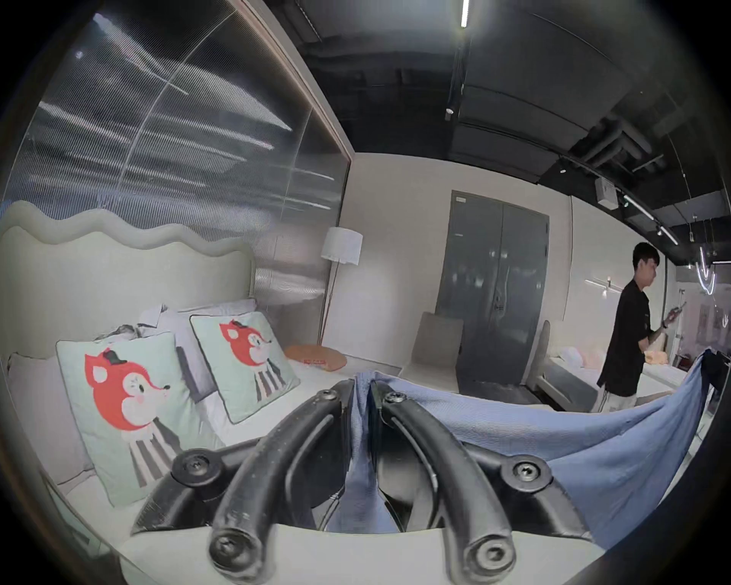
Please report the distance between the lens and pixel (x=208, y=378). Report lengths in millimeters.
I'd estimate 650 millimeters.
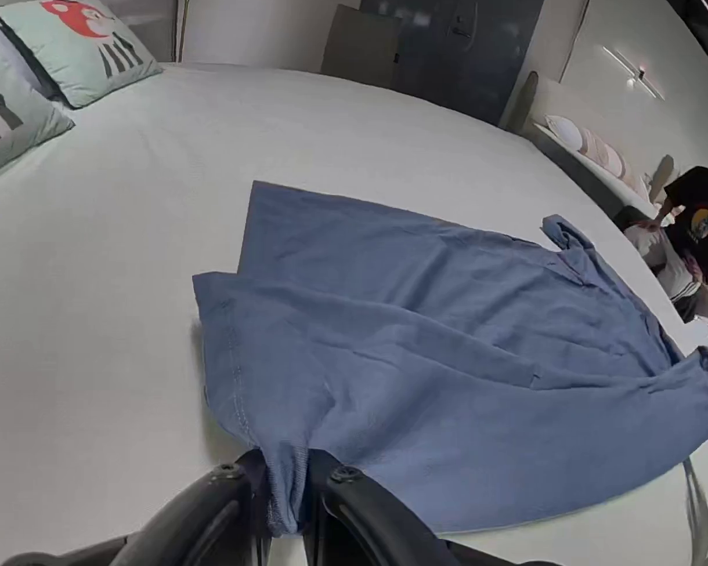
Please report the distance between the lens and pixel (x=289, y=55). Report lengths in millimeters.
I'd estimate 2138 millimeters.
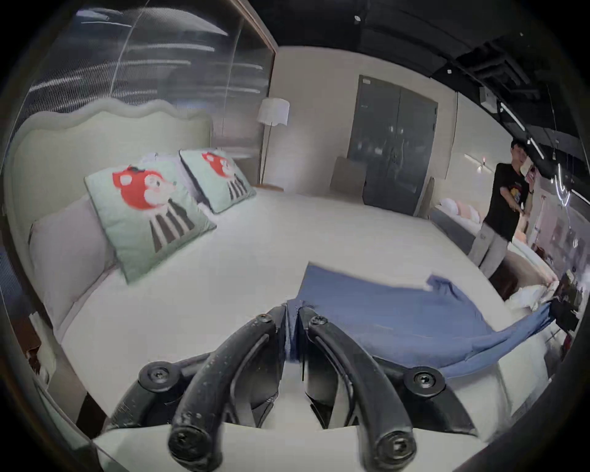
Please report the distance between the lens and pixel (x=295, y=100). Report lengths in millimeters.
I'd estimate 2193 millimeters.
